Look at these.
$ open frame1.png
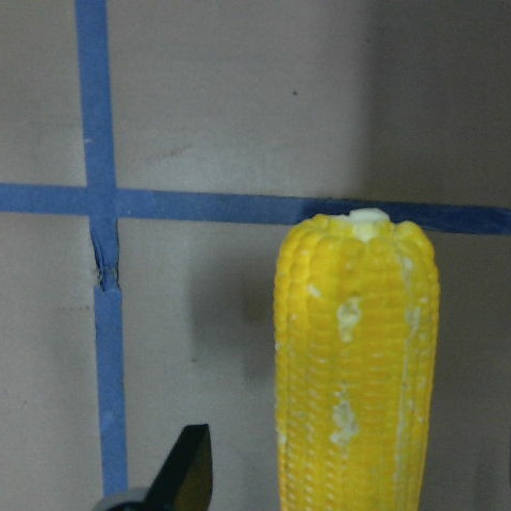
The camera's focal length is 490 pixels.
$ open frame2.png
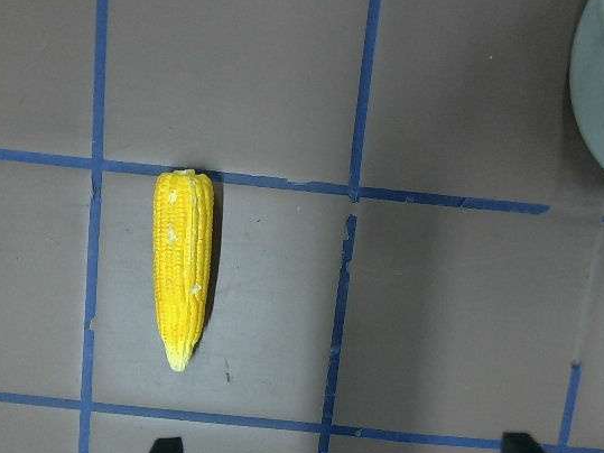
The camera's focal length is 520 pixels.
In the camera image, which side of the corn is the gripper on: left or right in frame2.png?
right

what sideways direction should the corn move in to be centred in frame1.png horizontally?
left

